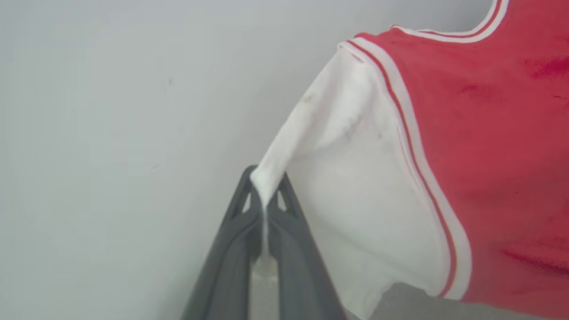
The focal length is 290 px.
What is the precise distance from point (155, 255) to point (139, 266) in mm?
39

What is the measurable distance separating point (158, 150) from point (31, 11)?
235 millimetres

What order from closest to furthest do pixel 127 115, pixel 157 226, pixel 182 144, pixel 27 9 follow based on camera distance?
pixel 27 9, pixel 127 115, pixel 182 144, pixel 157 226

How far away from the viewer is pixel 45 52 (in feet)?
1.107

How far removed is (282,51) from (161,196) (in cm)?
32.5

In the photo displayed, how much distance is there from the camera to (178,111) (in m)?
0.445

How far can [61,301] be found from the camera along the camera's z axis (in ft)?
1.731

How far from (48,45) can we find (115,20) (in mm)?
86

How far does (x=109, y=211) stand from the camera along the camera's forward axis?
0.478 m

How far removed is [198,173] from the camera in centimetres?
51.5

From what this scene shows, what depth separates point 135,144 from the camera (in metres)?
0.441

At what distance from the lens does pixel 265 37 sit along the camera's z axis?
444 mm

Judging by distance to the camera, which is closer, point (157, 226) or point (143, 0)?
point (143, 0)

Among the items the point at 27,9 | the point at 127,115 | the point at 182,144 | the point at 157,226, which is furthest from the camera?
the point at 157,226

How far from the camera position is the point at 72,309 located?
0.548m

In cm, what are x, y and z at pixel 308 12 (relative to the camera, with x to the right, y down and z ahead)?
(3.8, -23.6, 45.3)

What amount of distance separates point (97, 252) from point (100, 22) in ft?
1.278

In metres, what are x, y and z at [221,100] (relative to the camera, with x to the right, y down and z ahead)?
(-0.102, -0.097, 0.466)

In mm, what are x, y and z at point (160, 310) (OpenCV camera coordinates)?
(-282, 342, 653)

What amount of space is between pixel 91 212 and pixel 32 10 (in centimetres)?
30.2

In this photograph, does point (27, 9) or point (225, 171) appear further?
point (225, 171)

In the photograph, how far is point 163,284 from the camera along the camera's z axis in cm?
62.1

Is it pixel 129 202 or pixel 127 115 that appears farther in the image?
pixel 129 202
